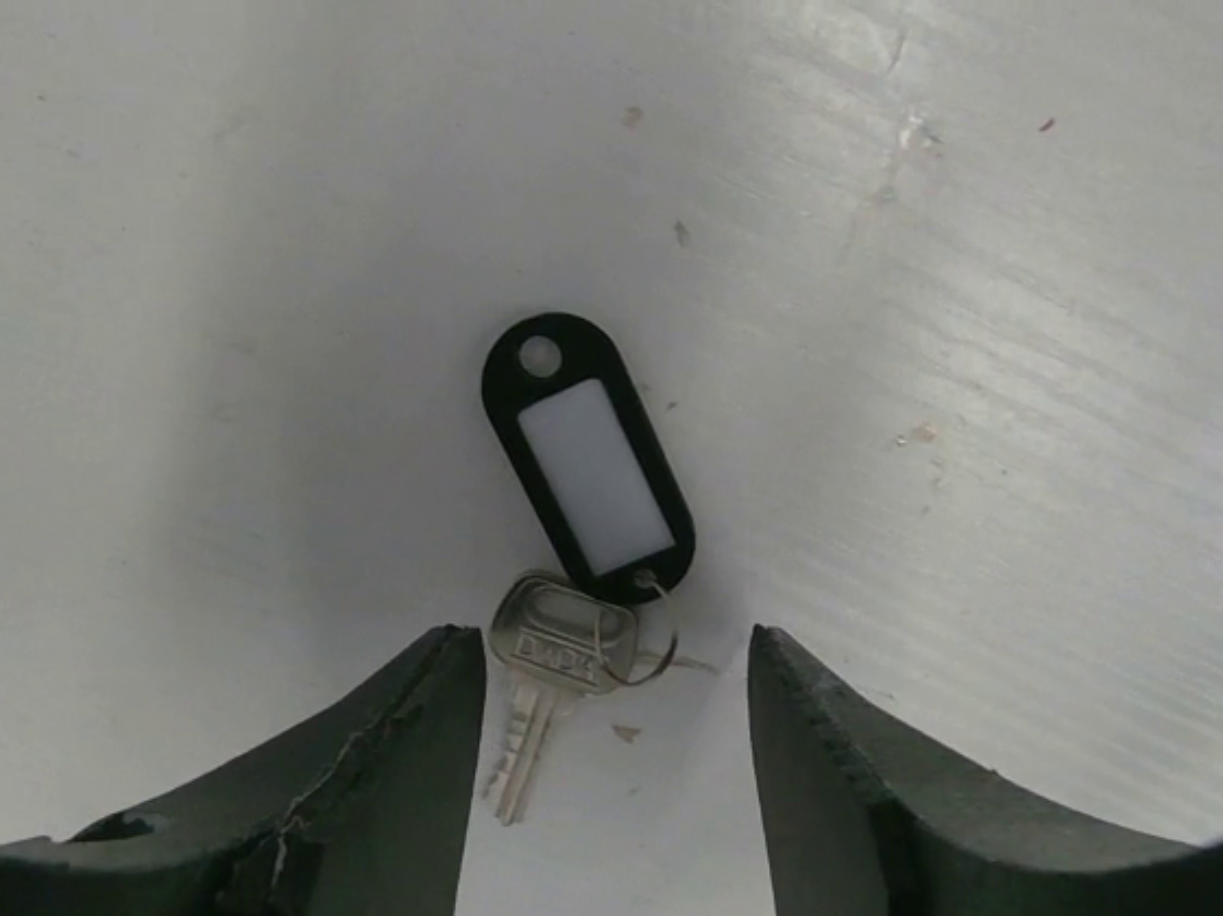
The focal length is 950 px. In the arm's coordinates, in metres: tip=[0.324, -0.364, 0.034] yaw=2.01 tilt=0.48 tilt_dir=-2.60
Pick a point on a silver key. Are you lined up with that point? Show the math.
Silver key: at (561, 631)
Where the gripper would land: (615, 620)
Error right in the image ≈ -0.009 m
Error up in the image ≈ -0.002 m
Image right, in the arm's axes = (cos(yaw), sin(yaw)) = (cos(2.01), sin(2.01)) = (-0.425, 0.905)
Image up, in the arm's axes = (-sin(yaw), cos(yaw)) = (-0.905, -0.425)
Move = error right * image right + error up * image up = -0.009 * (-0.425, 0.905) + (-0.002) * (-0.905, -0.425) = (0.006, -0.007) m
New position = tip + move = (0.324, -0.364) + (0.006, -0.007) = (0.330, -0.371) m
Length of the move = sqrt(0.006^2 + (-0.007)^2) = 0.009 m
Lined up (within 0.02 m)? 0.009 < 0.02, so yes
